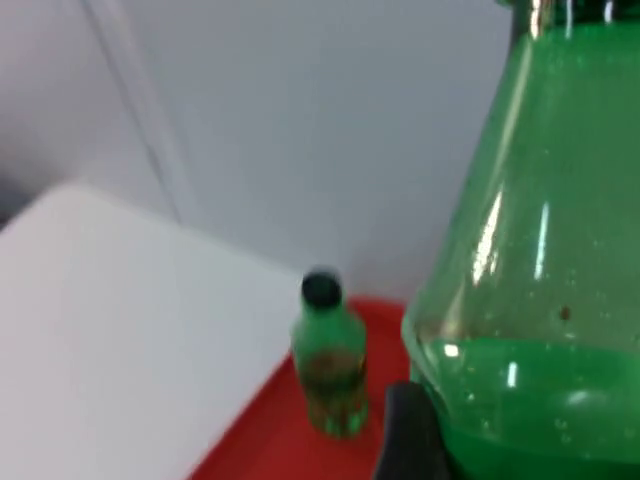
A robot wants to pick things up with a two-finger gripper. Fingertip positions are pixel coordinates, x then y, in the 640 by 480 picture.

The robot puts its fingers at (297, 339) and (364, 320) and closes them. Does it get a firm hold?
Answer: No

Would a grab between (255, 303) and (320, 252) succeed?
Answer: No

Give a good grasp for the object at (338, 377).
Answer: [[287, 315], [361, 311]]

